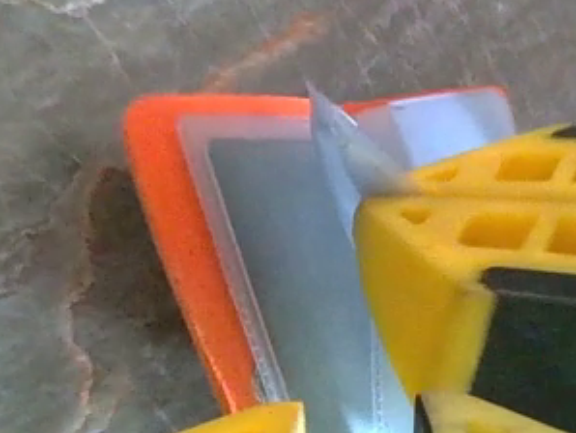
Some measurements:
Query: Let me know the depth of the card holder seen at 163,198. A rough figure will do.
Result: roughly 128 mm
Query: Camera distance of the spot at 329,325? A rough figure will do.
Result: roughly 142 mm
Query: Estimate, in the real 3D scene, the distance from the card holder seen at 163,198 to the spot at 99,316. A rough figure will do.
Result: roughly 30 mm
Query: Measure how far the spot at 130,430 and the spot at 337,209 are from each other. A rough figure will do.
Result: roughly 56 mm
Query: Give me the range from the camera to the spot at 37,381. A rough figure will do.
Result: roughly 137 mm
Query: In the actual world, the spot at 329,325 is how far from the spot at 37,381? A rough figure will do.
Result: roughly 51 mm
Query: What's the z-distance of the spot at 99,316 from the camera? A rough figure will do.
Result: roughly 145 mm
